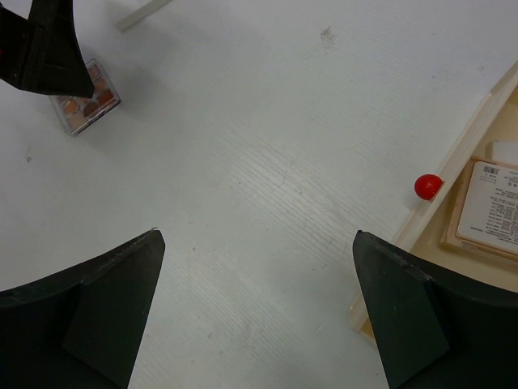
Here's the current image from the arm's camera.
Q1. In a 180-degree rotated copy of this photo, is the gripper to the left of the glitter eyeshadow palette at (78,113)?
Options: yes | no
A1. yes

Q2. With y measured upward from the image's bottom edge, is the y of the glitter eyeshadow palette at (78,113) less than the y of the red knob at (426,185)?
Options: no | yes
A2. no

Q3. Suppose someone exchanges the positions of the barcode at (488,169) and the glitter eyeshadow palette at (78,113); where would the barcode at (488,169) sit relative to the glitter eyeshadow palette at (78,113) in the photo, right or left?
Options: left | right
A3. left

